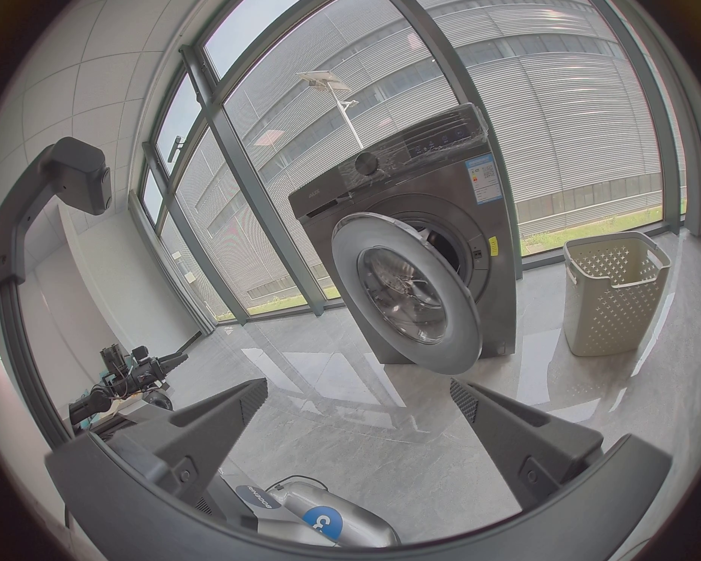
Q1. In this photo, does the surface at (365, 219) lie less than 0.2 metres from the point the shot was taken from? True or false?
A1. false

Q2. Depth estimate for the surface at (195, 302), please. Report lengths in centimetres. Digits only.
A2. 285.3

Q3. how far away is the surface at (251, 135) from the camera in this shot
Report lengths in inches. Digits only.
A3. 46.4

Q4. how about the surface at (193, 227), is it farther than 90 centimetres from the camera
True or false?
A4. true

